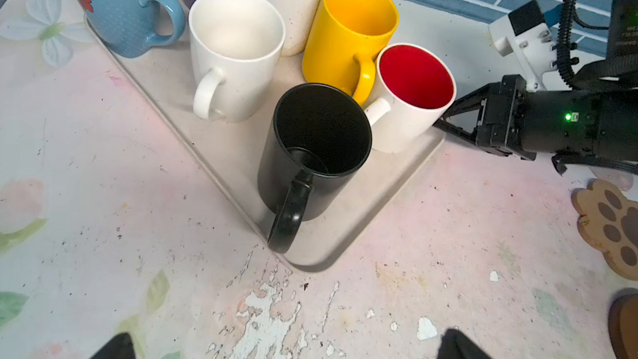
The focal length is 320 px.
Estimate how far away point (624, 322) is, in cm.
33.2
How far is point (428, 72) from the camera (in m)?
0.353
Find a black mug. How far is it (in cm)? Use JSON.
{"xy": [334, 124], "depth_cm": 30.5}
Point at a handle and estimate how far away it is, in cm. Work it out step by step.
Pixel: (212, 79)
Edge pixels: (198, 116), (216, 68)
Size in pixels = sqrt((216 - 198)**2 + (116 - 68)**2) = 51 px
Actual size ~ 4.0 cm
Depth = focal length * actual size / size in pixels = 320 * 4.0 / 51 = 25.1 cm
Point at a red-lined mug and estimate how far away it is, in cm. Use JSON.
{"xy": [395, 115], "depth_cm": 32.6}
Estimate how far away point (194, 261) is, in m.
0.284
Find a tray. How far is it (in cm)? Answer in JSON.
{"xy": [225, 146], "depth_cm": 34.0}
